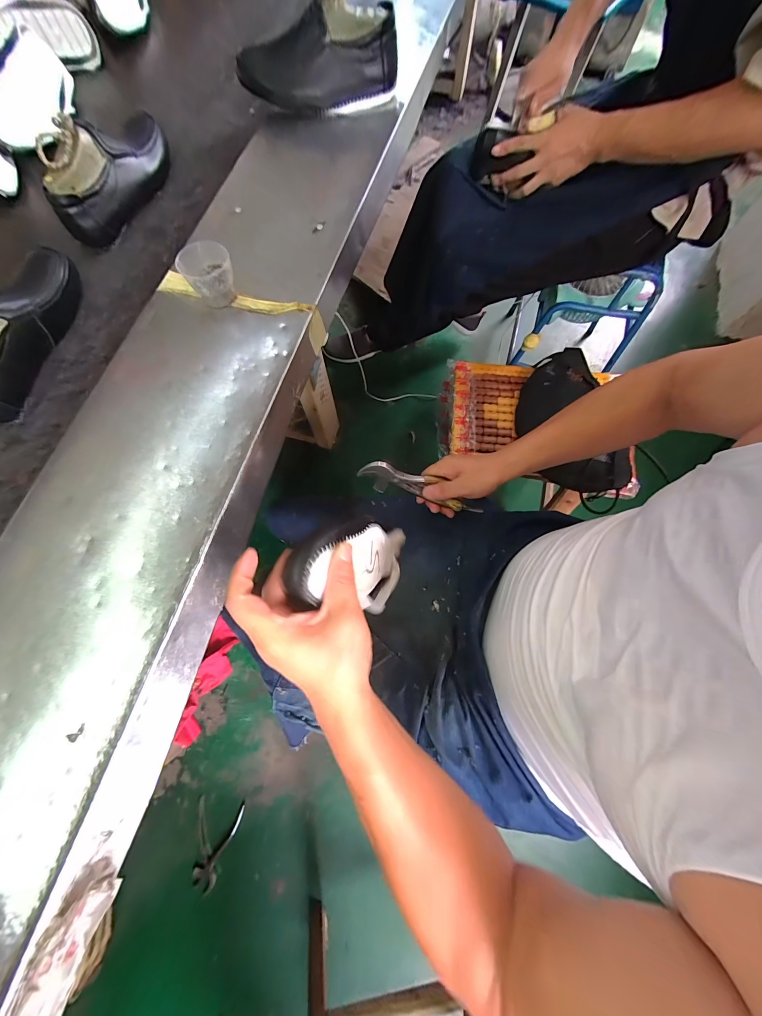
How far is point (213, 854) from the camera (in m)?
0.810
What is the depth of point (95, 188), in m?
0.480
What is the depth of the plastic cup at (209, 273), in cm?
44.4
